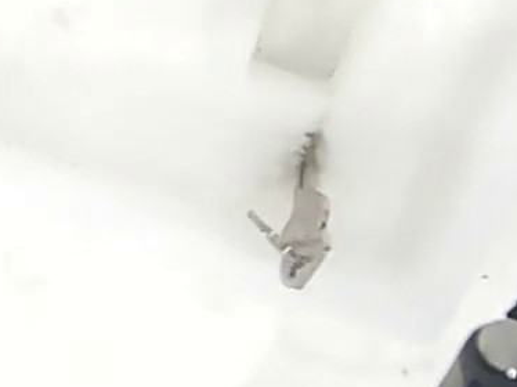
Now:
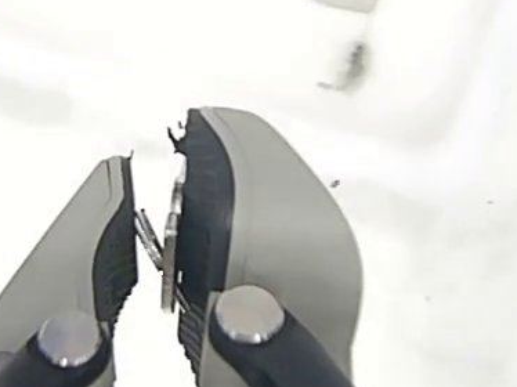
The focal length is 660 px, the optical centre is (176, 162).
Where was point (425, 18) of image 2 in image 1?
[397, 95]
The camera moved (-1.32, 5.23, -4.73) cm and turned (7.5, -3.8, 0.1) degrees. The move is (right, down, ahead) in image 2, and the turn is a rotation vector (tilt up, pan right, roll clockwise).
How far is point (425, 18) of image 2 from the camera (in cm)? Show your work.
Match in image 1: (397, 95)
Lens distortion: too large to triangulate
Depth ≈ 21.5 cm
